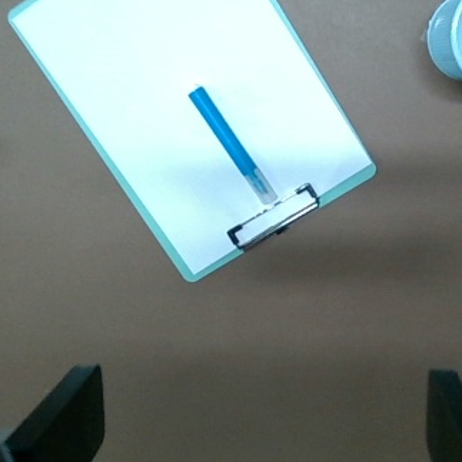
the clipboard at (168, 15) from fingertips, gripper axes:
11.4 cm left, 17.4 cm up, 37.1 cm forward
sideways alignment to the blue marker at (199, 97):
8.5 cm left
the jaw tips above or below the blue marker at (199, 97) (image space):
below
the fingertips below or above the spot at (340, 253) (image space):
below
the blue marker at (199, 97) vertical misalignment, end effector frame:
9.7 cm up
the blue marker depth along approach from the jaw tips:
36.2 cm
